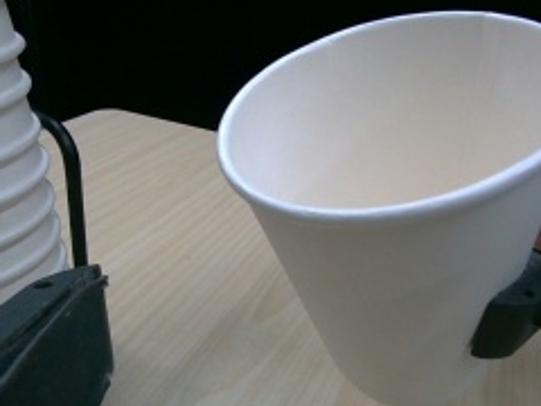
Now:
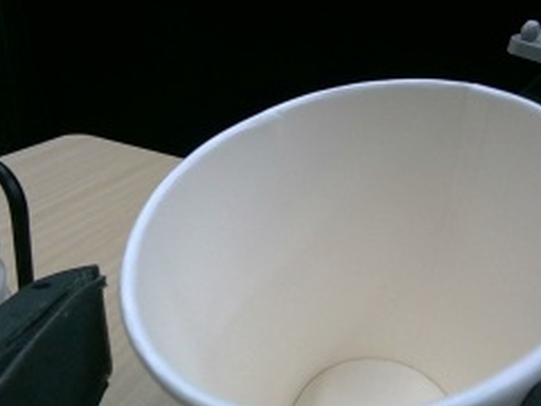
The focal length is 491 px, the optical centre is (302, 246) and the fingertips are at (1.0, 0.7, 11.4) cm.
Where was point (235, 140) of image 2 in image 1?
[296, 64]
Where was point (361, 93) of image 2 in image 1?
[400, 24]
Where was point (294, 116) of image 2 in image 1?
[345, 44]
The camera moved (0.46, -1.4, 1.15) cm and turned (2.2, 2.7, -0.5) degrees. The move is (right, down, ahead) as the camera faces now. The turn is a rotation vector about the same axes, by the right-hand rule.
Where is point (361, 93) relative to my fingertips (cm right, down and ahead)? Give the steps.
Same point in image 1: (400, 24)
Lens distortion: small
Without the rotation = (400, 24) rotated by (-2.2, -2.7, 0.5) degrees = (377, 49)
Parallax in y = 49 - 93 = -44 px
Pixels from centre = 49 - 246 = -197 px
Depth = (focal length * move down - pixels from centre * move ahead) / parallax = (491 * (-1.4) - (-197) * 1.15) / (-44) = (-687.4 - (-226.55)) / (-44) = -460.85 / (-44) = 10.5 cm
Right of the camera = (x - centre x) * depth / focal length = (361 - 302) * 10.5 / 491 = 1.3 cm
Down from the camera = (y - centre y) * depth / focal length = (93 - 246) * 10.5 / 491 = -3.3 cm
Offset = (right, down, depth) - fingertips = (1.3, -3.3, 10.5) - (1.0, 0.7, 11.4) = (0.3, -4.0, -0.9) cm
Between the fingers? no
